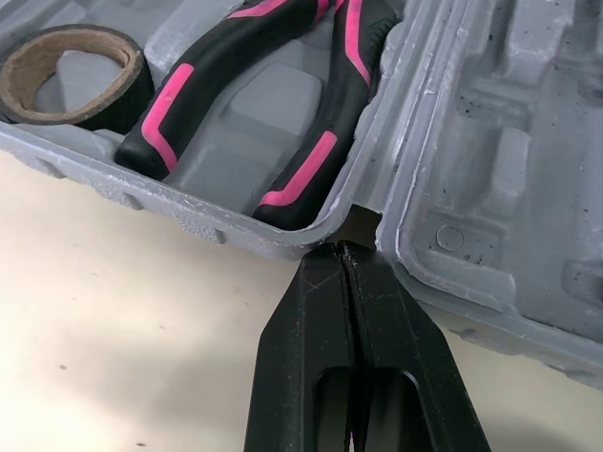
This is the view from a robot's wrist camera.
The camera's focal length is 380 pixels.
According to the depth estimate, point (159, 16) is 5 inches from the camera.
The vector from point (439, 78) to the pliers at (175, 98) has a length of 3 inches.
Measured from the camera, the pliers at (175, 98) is 4 inches away.
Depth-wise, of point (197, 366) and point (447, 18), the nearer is point (197, 366).
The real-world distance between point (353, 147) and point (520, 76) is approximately 3 inches.
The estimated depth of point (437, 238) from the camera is 4 inches.
